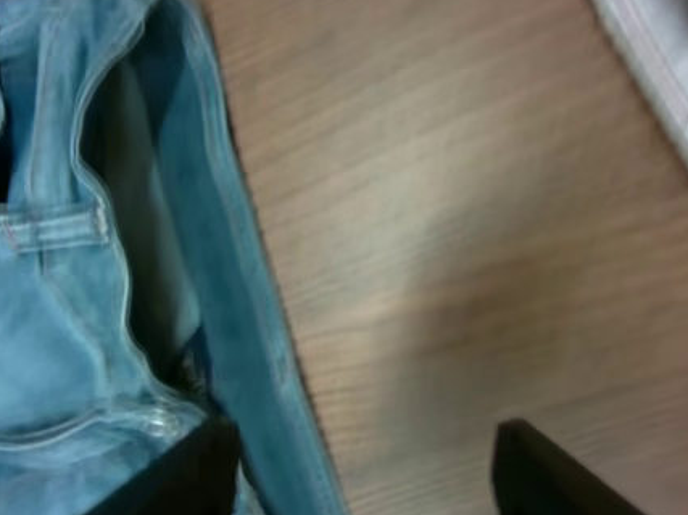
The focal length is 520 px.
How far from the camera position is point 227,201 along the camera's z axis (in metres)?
0.249

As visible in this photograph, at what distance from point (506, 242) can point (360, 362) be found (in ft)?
0.284

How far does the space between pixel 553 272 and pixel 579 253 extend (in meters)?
0.014

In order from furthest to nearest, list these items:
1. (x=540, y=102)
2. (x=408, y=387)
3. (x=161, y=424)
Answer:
(x=161, y=424) → (x=408, y=387) → (x=540, y=102)

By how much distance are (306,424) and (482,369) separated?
8.7cm

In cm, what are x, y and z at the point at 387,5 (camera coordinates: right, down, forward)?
(1.9, -11.2, 22.9)

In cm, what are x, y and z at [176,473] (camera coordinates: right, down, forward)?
(-2.2, 2.9, 7.0)

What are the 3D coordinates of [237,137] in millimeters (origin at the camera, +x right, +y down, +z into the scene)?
(-50, -56, 247)

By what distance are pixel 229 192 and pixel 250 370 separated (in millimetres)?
86

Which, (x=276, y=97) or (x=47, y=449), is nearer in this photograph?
(x=276, y=97)

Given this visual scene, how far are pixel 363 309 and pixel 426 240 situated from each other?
0.043 m

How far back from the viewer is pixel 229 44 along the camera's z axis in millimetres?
244

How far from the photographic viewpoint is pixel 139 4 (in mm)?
217

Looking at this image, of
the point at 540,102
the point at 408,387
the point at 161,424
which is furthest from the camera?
the point at 161,424

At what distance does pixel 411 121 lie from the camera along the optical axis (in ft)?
0.758

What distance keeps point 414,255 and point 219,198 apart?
0.314ft

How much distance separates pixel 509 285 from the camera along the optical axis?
8.99 inches

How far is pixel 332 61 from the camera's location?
0.236 metres

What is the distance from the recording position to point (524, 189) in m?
0.224

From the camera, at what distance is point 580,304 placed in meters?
0.223

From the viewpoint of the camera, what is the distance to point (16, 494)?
11.27 inches
